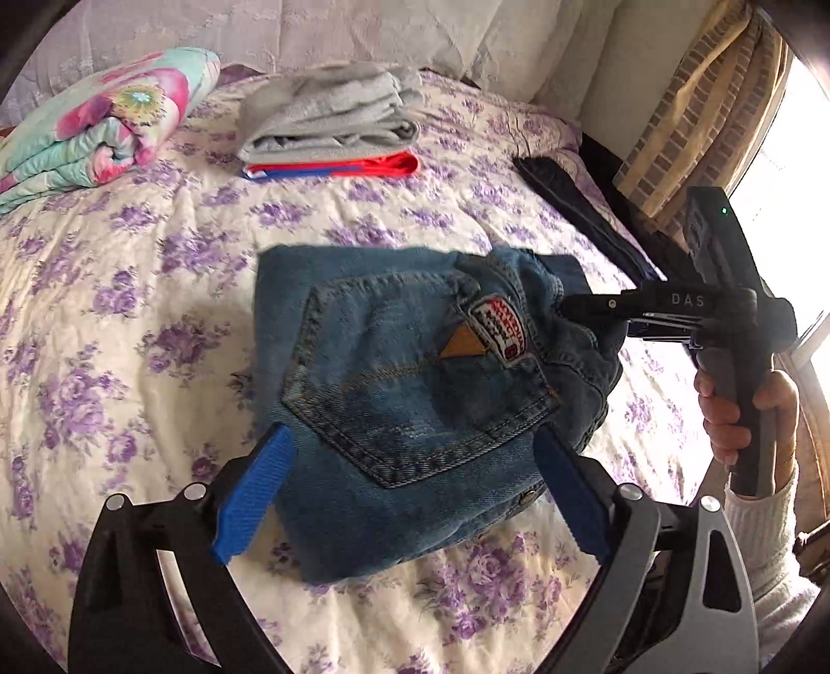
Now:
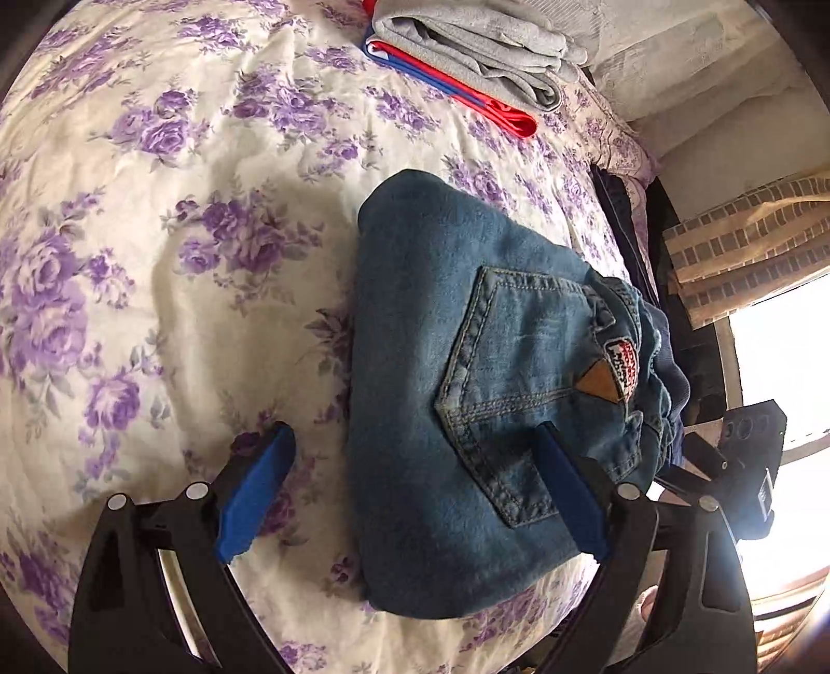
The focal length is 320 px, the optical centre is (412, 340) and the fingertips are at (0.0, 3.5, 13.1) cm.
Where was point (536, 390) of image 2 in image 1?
[380, 367]
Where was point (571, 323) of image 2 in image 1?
[421, 305]
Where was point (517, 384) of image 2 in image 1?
[358, 367]
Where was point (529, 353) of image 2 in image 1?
[370, 340]
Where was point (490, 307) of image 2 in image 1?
[323, 314]
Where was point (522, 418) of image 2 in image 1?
[367, 391]
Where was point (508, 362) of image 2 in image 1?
[348, 352]
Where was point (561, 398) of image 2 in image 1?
[426, 370]
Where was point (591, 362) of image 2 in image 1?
[453, 330]
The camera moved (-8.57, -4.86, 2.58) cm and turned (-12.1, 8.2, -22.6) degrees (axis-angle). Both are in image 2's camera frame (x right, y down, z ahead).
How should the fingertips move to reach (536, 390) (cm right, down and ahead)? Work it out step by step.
Same point in image 1: (380, 367)
Lens distortion: small
Corrected for the turn = (380, 367) rotated by (12.1, -8.2, 22.6) degrees = (338, 276)
Shift in x = 338 − 536 = -198 px
Pixels from centre = 338 − 412 = -74 px
Depth = (focal length × move right − pixels from centre × move ahead) ÷ shift = (320 × (-8.57) − (-74) × 2.58) ÷ (-198) = (-2742.4 − (-190.92)) ÷ (-198) = -2551.48 ÷ (-198) = 12.9 cm
Right of the camera ≈ 5.3 cm
Down from the camera ≈ 2.1 cm
Offset = (right, down, depth) − fingertips = (5.3, 2.1, 12.9) − (0.0, 3.5, 13.1) = (5.3, -1.4, -0.2) cm
Would closing now pinch that exact spot? no
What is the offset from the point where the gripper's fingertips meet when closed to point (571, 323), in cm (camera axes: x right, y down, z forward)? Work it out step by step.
Same point in image 1: (421, 305)
Lens distortion: too large to triangulate
Depth ≈ 14.2 cm
Right of the camera ≈ 7.7 cm
Down from the camera ≈ -0.8 cm
Offset = (right, down, depth) − fingertips = (7.7, -0.8, 14.2) − (0.0, 3.5, 13.1) = (7.7, -4.3, 1.1) cm
Would closing now pinch that exact spot? no
